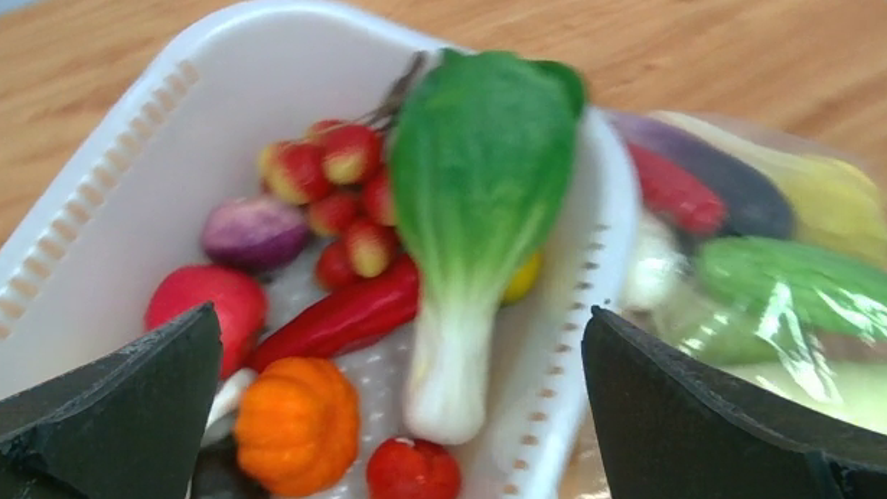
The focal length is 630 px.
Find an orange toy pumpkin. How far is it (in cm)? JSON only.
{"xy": [294, 421], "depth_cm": 34.9}
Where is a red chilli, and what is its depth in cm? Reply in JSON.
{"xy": [341, 319], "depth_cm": 41.0}
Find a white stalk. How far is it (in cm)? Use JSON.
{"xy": [450, 372], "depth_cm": 37.3}
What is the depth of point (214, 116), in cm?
40.1
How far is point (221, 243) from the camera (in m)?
0.410
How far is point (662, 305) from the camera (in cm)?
36.2
